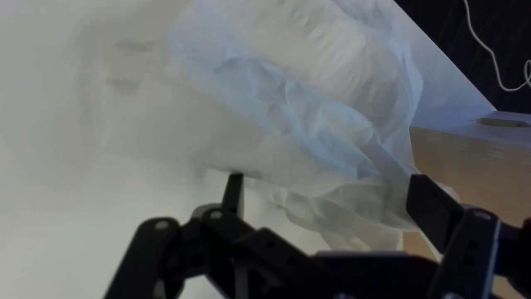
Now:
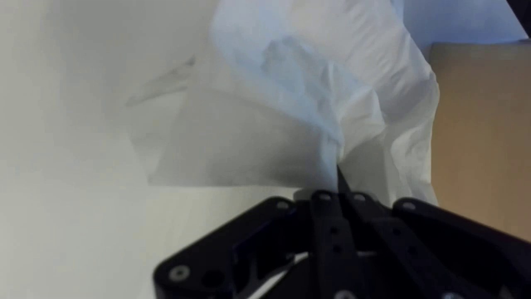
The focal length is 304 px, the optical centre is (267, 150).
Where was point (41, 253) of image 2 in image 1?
out of view
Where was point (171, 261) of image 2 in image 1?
on the gripper
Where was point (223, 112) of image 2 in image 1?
hidden
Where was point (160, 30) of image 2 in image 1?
[101, 135]
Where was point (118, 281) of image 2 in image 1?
out of view
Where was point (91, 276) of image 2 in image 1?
out of view
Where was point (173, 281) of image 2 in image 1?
on the gripper
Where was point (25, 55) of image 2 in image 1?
out of view
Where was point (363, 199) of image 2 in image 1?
on the gripper
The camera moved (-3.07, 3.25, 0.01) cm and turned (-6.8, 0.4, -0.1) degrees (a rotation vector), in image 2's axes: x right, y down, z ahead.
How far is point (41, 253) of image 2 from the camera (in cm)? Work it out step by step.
Match in image 1: out of view, so can't triangulate
Estimated depth ≈ 15.6 cm
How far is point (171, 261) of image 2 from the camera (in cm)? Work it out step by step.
Match in image 1: it moves with the camera, so can't triangulate
Estimated depth ≈ 9.0 cm
